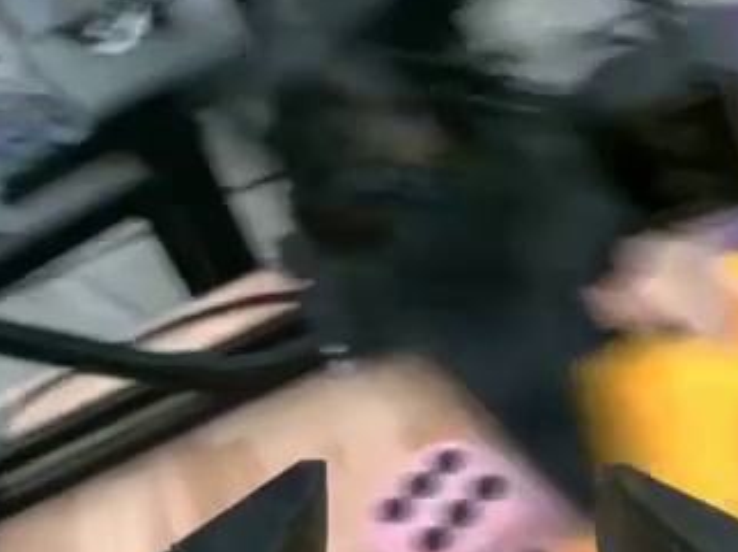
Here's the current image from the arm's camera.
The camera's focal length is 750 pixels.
The distance from the fingertips to the pink die is 25.7 centimetres.
